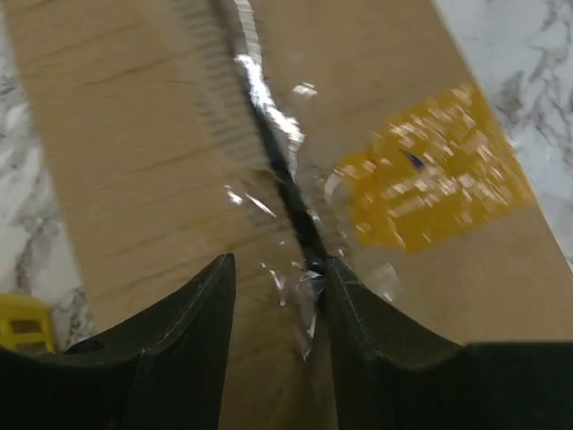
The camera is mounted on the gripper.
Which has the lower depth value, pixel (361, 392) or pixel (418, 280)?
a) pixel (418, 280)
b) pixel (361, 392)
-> b
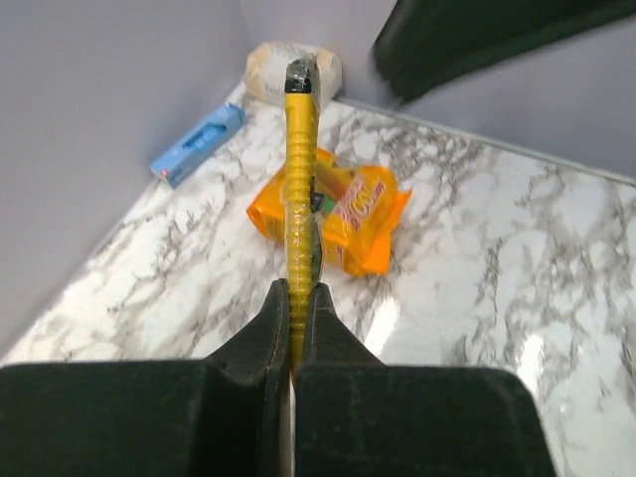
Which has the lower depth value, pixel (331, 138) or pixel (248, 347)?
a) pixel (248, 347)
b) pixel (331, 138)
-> a
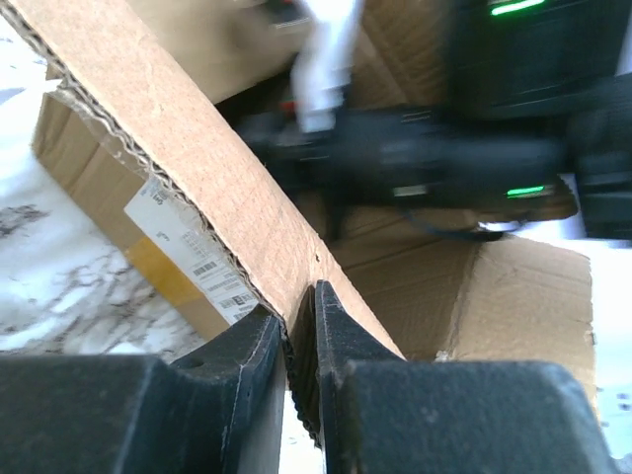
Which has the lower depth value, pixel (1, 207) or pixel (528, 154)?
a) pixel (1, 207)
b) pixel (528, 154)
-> b
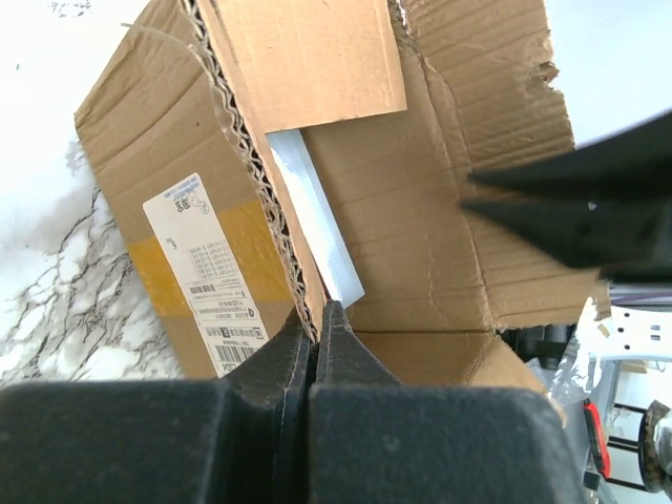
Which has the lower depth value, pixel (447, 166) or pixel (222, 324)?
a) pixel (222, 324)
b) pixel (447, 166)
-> a
